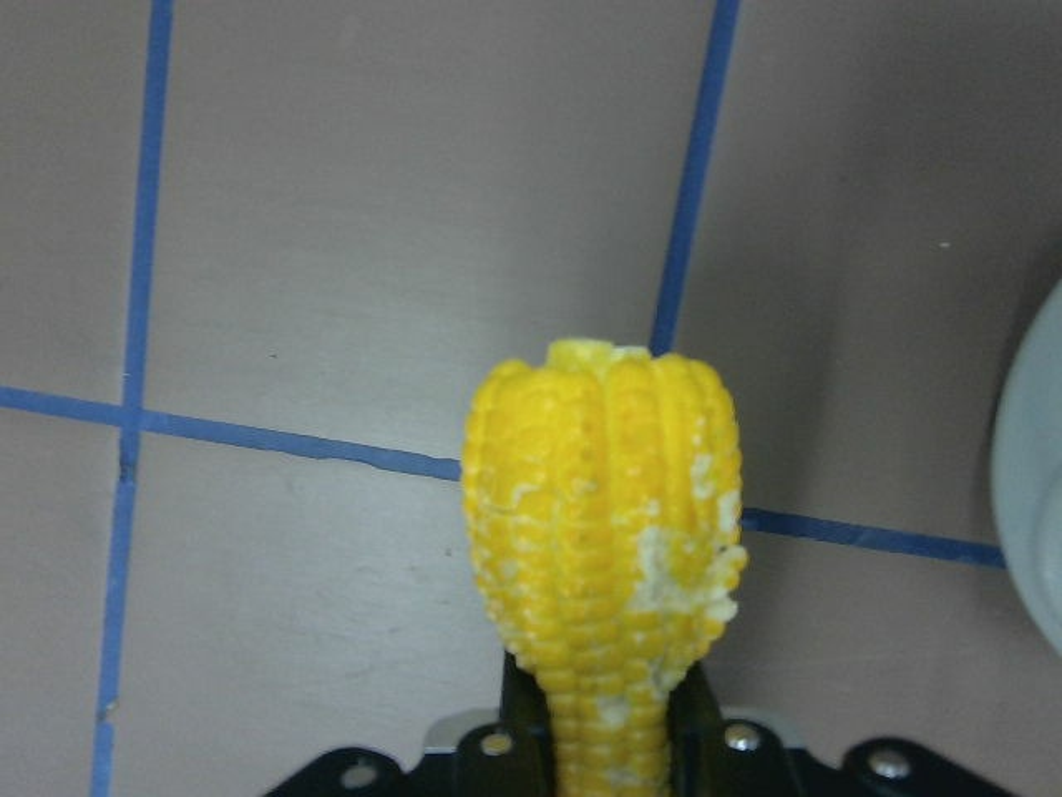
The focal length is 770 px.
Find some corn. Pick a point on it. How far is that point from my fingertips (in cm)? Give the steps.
Where the fingertips would meet: at (595, 677), depth ≈ 16.0 cm
Corn: at (603, 460), depth ≈ 12.5 cm
Ahead = object depth − fingertip depth = 12.5 − 16.0 = -3.5 cm
Right of the fingertips ≈ -0.1 cm
Down from the fingertips ≈ -4.8 cm
Distance = √(ahead² + right² + down²) = √((-3.5)² + (-0.1)² + (-4.8)²) = 5.9 cm
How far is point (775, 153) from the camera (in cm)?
32.4
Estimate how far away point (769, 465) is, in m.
0.344
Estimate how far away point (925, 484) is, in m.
0.341
